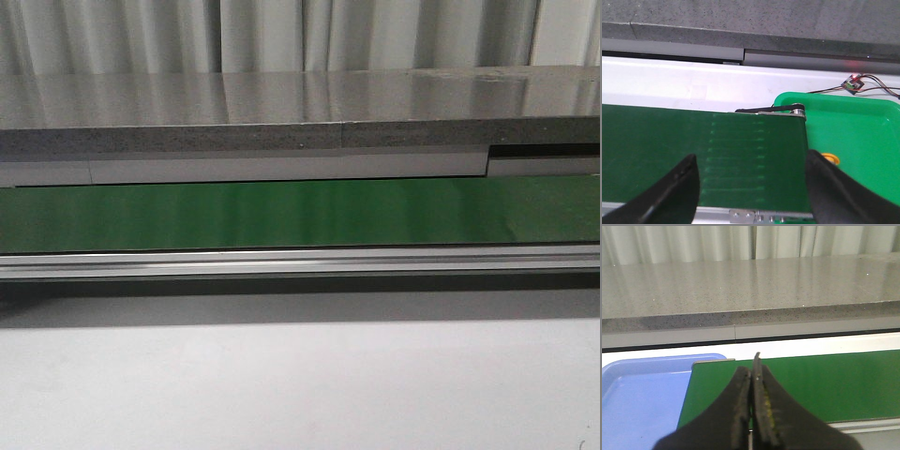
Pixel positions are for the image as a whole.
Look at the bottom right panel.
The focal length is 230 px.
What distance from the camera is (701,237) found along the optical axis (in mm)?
1072

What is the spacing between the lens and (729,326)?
1.940 ft

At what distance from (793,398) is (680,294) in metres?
0.656

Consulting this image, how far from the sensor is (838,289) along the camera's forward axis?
685mm

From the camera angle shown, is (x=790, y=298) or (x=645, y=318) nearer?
(x=645, y=318)

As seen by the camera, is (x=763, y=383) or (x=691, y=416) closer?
(x=763, y=383)

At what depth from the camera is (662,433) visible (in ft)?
1.207

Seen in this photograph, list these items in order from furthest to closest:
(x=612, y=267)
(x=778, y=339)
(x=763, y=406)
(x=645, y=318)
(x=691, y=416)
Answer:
(x=612, y=267) → (x=778, y=339) → (x=645, y=318) → (x=691, y=416) → (x=763, y=406)

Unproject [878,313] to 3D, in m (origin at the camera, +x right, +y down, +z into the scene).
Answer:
(0.331, -0.035, 0.599)

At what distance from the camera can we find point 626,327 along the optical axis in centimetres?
56.3

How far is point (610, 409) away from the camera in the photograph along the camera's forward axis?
0.414 meters

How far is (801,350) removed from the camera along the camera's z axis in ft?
1.879

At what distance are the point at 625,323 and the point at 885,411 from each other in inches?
21.99

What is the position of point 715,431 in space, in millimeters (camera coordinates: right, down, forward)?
(-10, 29, 64)

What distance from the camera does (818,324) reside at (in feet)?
1.995

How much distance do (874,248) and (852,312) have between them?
730 mm

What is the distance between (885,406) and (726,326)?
386 mm

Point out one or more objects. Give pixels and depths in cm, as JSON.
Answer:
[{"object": "blue tray", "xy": [639, 389], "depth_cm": 45.9}]
